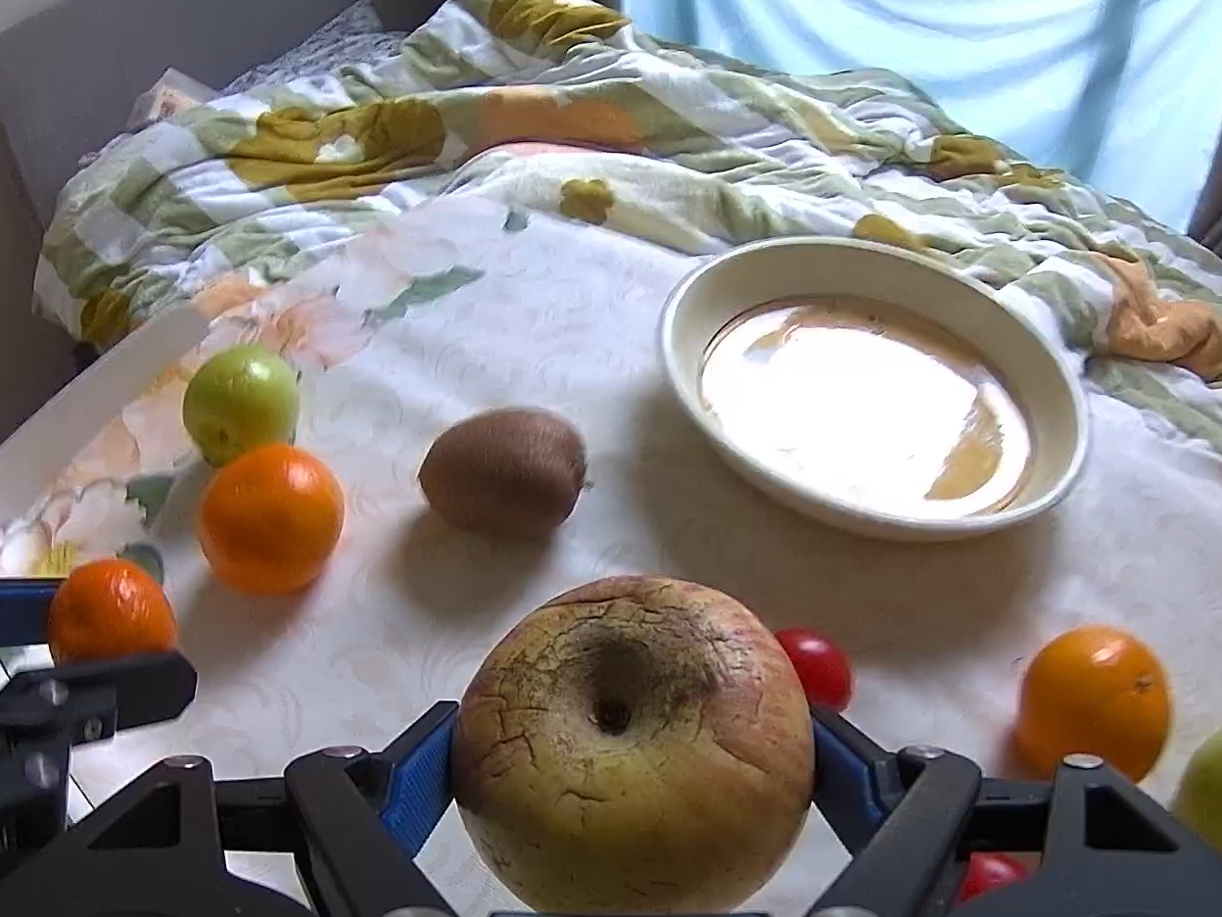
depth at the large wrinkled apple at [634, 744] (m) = 0.106
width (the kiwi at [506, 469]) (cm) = 6.3
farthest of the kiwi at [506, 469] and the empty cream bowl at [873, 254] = empty cream bowl
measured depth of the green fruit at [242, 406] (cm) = 27.0
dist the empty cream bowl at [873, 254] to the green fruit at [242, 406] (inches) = 12.4
